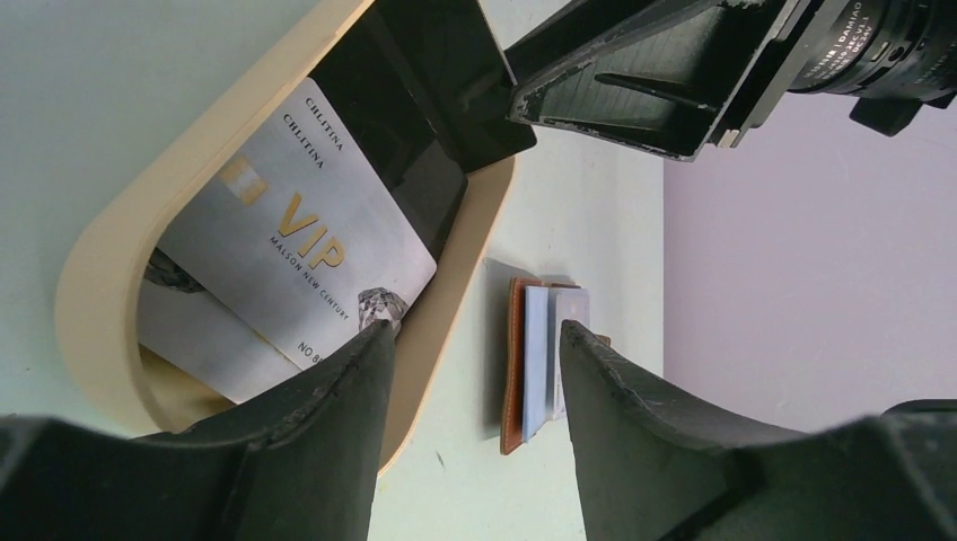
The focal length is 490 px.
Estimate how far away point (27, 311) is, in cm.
11.1
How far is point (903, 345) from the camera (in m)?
0.67
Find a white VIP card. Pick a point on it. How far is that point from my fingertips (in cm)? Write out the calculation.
Where the fingertips would meet: pixel (475, 330), depth ≈ 14.9 cm
White VIP card: pixel (293, 239), depth ≈ 14.3 cm
Forward = object depth − fingertip depth = 14.3 − 14.9 = -0.6 cm
Right of the fingertips ≈ -5.4 cm
Down from the fingertips ≈ -2.7 cm
Distance = √(forward² + right² + down²) = √((-0.6)² + (-5.4)² + (-2.7)²) = 6.1 cm
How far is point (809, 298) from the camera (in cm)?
73.2
